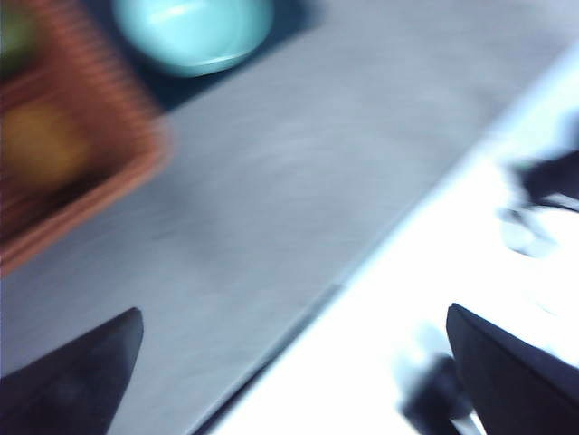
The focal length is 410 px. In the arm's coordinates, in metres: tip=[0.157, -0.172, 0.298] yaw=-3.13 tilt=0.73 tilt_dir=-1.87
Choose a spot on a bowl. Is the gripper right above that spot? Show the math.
Bowl: at (193, 32)
Where the gripper would land: (216, 347)
Error right in the picture ≈ -0.046 m
Error up in the picture ≈ 0.328 m
Picture right, in the arm's axes = (cos(yaw), sin(yaw)) = (cos(-3.13), sin(-3.13)) = (-1.000, -0.012)
Picture up, in the arm's axes = (-sin(yaw), cos(yaw)) = (0.012, -1.000)
Move = error right × picture right + error up × picture up = -0.046 × (-1.000, -0.012) + 0.328 × (0.012, -1.000) = (0.050, -0.327) m
Goal = tip + move = (0.157, -0.172) + (0.050, -0.327) = (0.207, -0.499) m
Length of the move = √(0.050² + (-0.327)²) = 0.331 m
Lined up (within 0.02 m)? 0.331 ≥ 0.02, so no
